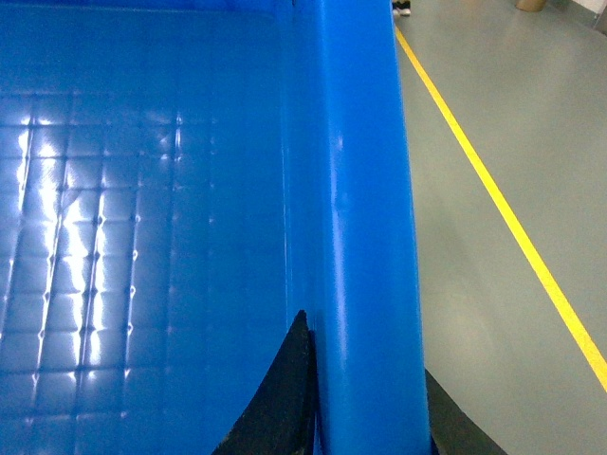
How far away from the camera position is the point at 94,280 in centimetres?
21.6

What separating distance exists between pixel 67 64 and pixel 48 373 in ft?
0.621

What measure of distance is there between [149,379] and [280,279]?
8.8cm

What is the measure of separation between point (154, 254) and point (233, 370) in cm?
8.1

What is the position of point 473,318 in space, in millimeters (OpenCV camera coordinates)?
(549, 276, 1277)

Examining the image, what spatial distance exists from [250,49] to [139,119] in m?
0.086

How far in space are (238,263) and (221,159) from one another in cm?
6.6

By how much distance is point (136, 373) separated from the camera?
0.204 metres

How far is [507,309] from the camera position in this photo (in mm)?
1323

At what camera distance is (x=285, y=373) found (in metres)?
0.069

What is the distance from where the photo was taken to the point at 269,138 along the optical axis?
0.241m

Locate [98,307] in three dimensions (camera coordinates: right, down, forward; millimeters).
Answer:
(-118, 40, 212)

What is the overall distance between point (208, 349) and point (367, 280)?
0.544 ft

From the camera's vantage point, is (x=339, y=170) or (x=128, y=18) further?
(x=128, y=18)

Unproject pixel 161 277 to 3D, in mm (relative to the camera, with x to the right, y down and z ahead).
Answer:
(-85, 24, 218)

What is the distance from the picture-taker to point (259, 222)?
0.750 feet

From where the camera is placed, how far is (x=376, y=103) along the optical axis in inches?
2.86

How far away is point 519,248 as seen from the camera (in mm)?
1498

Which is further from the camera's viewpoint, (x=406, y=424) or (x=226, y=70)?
(x=226, y=70)

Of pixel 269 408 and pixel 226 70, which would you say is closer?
pixel 269 408

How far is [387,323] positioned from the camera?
6.6cm
